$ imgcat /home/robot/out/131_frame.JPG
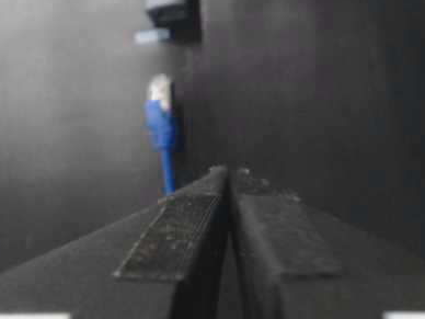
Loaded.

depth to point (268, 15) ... 364 mm
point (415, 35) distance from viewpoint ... 354 mm
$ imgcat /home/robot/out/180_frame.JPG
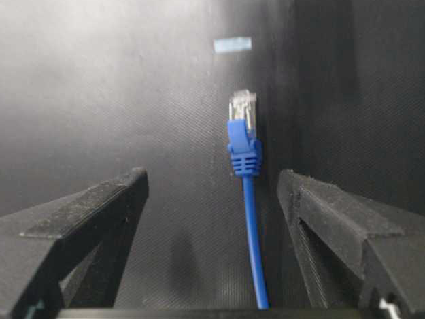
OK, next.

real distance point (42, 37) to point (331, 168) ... 151 mm
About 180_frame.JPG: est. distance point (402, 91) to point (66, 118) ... 150 mm
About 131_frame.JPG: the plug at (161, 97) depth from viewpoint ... 348 mm
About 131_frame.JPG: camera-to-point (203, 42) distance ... 364 mm
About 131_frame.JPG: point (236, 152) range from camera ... 347 mm
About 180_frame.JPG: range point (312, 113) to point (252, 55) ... 39 mm
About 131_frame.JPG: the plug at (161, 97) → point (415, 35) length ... 130 mm
